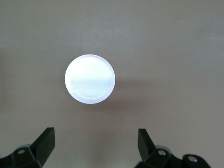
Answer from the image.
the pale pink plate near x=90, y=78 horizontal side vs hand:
Left
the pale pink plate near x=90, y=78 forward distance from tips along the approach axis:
37.4 cm
